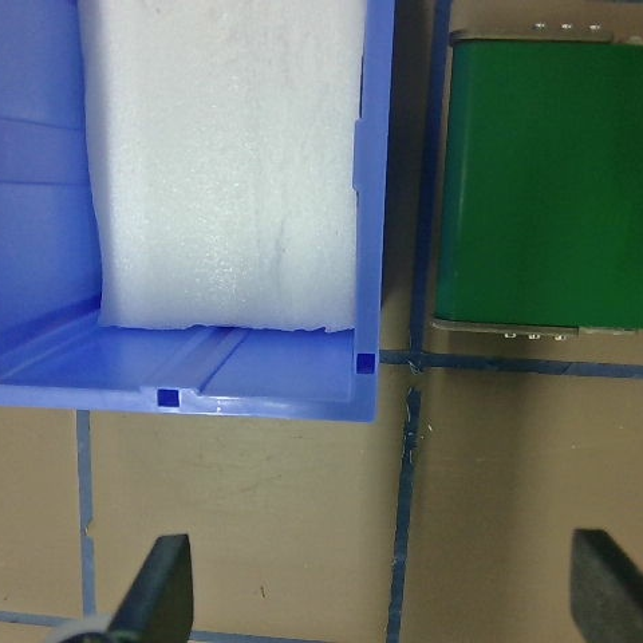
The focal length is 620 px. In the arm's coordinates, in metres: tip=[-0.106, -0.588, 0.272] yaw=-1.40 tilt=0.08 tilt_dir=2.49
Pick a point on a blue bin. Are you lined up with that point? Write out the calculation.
Blue bin: pixel (39, 351)
Where the gripper would land: (371, 396)
Error right in the image ~ -0.184 m
Error up in the image ~ 0.015 m
Image right, in the arm's axes = (cos(yaw), sin(yaw)) = (cos(-1.40), sin(-1.40)) = (0.170, -0.985)
Image up, in the arm's axes = (-sin(yaw), cos(yaw)) = (0.985, 0.170)
Move = error right * image right + error up * image up = -0.184 * (0.170, -0.985) + 0.015 * (0.985, 0.170) = (-0.017, 0.184) m
New position = tip + move = (-0.106, -0.588) + (-0.017, 0.184) = (-0.123, -0.404) m
Length of the move = sqrt((-0.017)**2 + 0.184**2) = 0.185 m
Lined up (within 0.02 m)? 0.185 >= 0.02, so no
